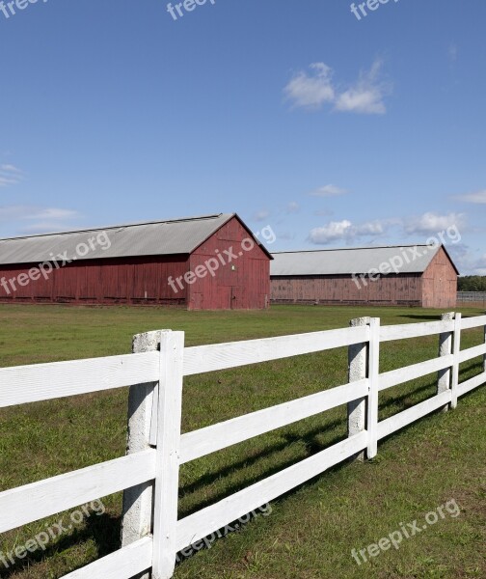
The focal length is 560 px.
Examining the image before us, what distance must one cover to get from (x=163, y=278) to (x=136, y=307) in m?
3.16

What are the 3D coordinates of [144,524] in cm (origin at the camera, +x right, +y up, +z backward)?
(-56, -132, -317)

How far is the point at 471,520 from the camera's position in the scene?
436cm

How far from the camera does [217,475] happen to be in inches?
206

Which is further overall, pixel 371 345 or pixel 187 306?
pixel 187 306

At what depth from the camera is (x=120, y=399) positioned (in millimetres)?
8516

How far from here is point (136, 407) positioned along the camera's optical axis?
318 centimetres

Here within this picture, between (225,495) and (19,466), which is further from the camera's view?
(19,466)

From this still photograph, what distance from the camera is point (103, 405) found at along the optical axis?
822 centimetres

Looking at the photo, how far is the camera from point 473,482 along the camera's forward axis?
517cm

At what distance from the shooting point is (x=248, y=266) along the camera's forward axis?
45219 millimetres

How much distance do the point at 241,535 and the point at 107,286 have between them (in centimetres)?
4242

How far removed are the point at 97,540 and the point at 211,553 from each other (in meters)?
0.84

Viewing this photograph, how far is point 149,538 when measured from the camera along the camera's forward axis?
3172 millimetres

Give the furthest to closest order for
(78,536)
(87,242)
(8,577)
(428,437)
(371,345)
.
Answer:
(87,242), (428,437), (371,345), (78,536), (8,577)

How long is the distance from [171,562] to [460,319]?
20.9ft

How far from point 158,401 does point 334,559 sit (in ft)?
5.22

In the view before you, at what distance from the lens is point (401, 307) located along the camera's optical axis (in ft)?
186

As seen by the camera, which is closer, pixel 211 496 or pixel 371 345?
pixel 211 496

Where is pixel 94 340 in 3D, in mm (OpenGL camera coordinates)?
(-4413, -1500, -16703)

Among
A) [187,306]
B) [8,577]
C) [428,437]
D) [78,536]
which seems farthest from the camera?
[187,306]

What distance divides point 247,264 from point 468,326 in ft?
120

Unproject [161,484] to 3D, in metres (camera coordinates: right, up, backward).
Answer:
(-0.46, -1.10, -3.18)
